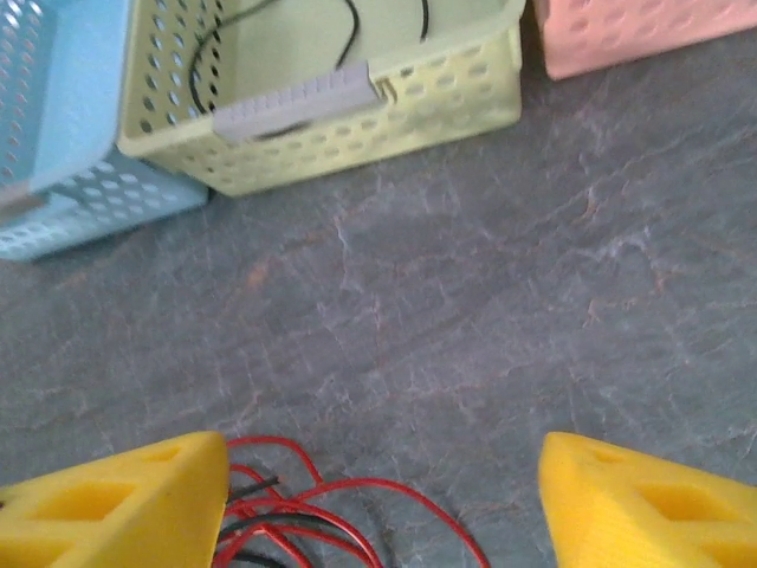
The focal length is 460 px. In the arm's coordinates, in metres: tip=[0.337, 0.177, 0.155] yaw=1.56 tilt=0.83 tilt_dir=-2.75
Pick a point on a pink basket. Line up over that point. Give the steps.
Pink basket: pixel (587, 34)
Spot straight below the gripper: (499, 433)
Offset right in the image ≈ 0.059 m
Offset up in the image ≈ 0.178 m
Image right, in the arm's axes = (cos(yaw), sin(yaw)) = (cos(1.56), sin(1.56)) = (0.011, 1.000)
Image up, in the arm's axes = (-sin(yaw), cos(yaw)) = (-1.000, 0.011)
Move = offset right * image right + offset up * image up = 0.059 * (0.011, 1.000) + 0.178 * (-1.000, 0.011) = (-0.177, 0.061) m
New position = tip + move = (0.337, 0.177) + (-0.177, 0.061) = (0.160, 0.238) m
Length of the move = sqrt((-0.177)^2 + 0.061^2) = 0.187 m
Already lined up (within 0.02 m)? 0.187 >= 0.02, so no
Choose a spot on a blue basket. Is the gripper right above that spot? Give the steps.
Blue basket: pixel (72, 192)
Spot straight below the gripper: (499, 433)
Offset right in the image ≈ -0.224 m
Offset up in the image ≈ 0.134 m
Image right, in the arm's axes = (cos(yaw), sin(yaw)) = (cos(1.56), sin(1.56)) = (0.011, 1.000)
Image up, in the arm's axes = (-sin(yaw), cos(yaw)) = (-1.000, 0.011)
Move = offset right * image right + offset up * image up = -0.224 * (0.011, 1.000) + 0.134 * (-1.000, 0.011) = (-0.136, -0.223) m
New position = tip + move = (0.337, 0.177) + (-0.136, -0.223) = (0.201, -0.046) m
Length of the move = sqrt((-0.136)^2 + (-0.223)^2) = 0.261 m
Lined up (within 0.02 m)? 0.261 >= 0.02, so no
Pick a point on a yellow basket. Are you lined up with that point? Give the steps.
Yellow basket: pixel (406, 94)
Spot straight below the gripper: (499, 433)
Offset right in the image ≈ -0.021 m
Offset up in the image ≈ 0.149 m
Image right, in the arm's axes = (cos(yaw), sin(yaw)) = (cos(1.56), sin(1.56)) = (0.011, 1.000)
Image up, in the arm's axes = (-sin(yaw), cos(yaw)) = (-1.000, 0.011)
Move = offset right * image right + offset up * image up = -0.021 * (0.011, 1.000) + 0.149 * (-1.000, 0.011) = (-0.149, -0.019) m
New position = tip + move = (0.337, 0.177) + (-0.149, -0.019) = (0.188, 0.158) m
Length of the move = sqrt((-0.149)^2 + (-0.019)^2) = 0.150 m
Lined up (within 0.02 m)? 0.150 >= 0.02, so no
